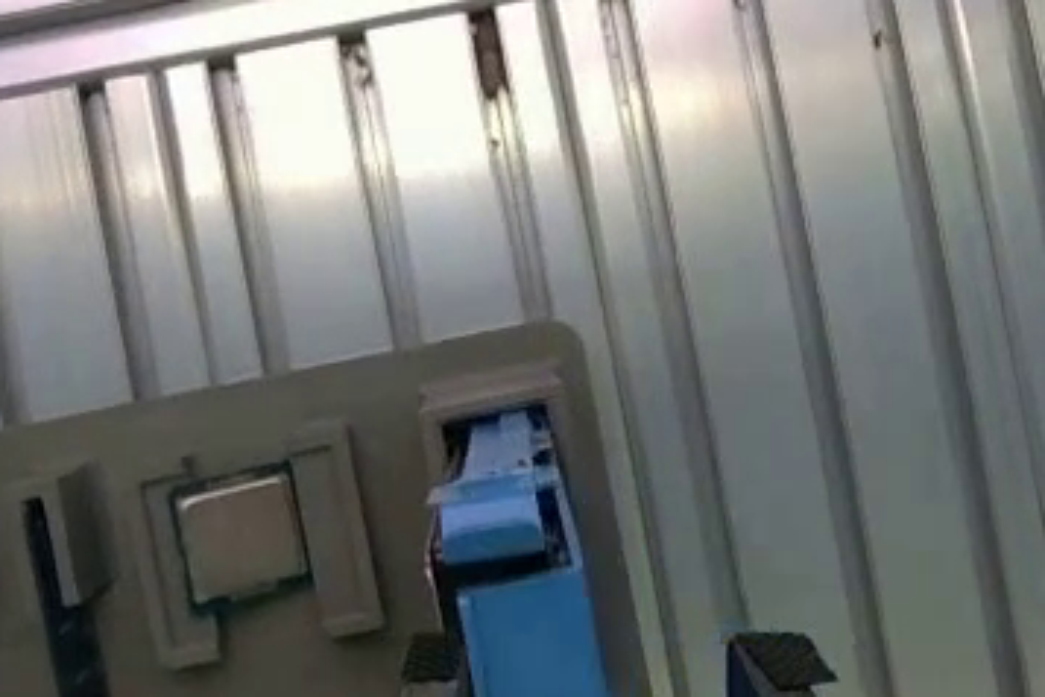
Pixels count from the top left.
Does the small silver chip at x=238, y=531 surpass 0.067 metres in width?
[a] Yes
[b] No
[b]
